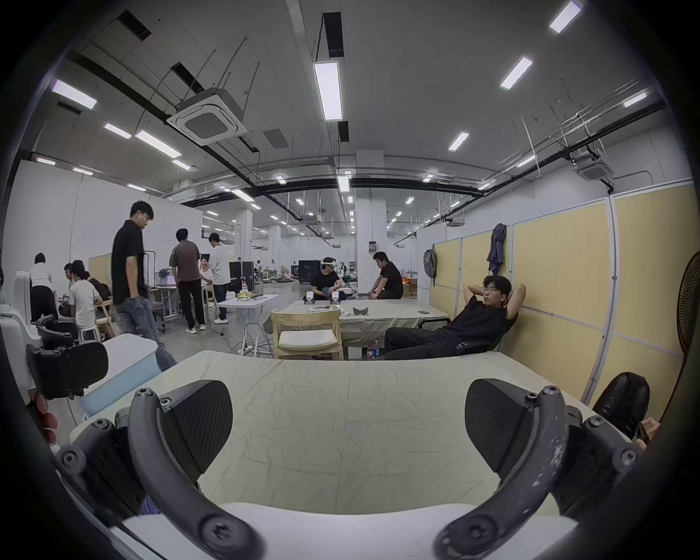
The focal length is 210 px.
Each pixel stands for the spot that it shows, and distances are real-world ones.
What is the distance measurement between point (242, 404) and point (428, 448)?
715 mm

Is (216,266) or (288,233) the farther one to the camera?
(288,233)

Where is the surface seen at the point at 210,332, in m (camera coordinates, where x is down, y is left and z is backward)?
(0.882, 2.374, -2.923)

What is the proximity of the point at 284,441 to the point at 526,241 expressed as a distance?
1.92 meters

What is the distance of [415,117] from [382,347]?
6.01 metres

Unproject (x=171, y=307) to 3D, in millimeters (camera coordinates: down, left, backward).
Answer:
(607, 4096, -3561)

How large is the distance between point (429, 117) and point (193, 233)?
8.01 meters

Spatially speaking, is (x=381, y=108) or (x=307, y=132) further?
(x=307, y=132)

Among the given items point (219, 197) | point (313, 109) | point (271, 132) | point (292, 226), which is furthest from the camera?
point (292, 226)

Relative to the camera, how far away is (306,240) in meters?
8.15

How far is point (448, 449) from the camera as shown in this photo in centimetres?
44.9

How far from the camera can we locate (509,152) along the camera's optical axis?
4885mm

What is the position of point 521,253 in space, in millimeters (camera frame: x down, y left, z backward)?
(-220, -1366, -1278)

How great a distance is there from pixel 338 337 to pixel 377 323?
0.60 metres

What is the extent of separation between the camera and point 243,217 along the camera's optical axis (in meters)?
7.25

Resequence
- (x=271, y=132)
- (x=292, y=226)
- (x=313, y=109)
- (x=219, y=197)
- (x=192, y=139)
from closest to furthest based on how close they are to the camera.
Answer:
(x=192, y=139) < (x=313, y=109) < (x=271, y=132) < (x=219, y=197) < (x=292, y=226)

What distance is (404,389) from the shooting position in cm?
83.5

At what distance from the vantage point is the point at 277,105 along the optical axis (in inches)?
153.83

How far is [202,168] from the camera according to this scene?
5989 mm

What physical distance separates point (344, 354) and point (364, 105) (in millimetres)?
5806

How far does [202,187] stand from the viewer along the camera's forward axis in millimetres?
6377

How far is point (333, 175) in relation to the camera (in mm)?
6223

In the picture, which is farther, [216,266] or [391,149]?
[391,149]
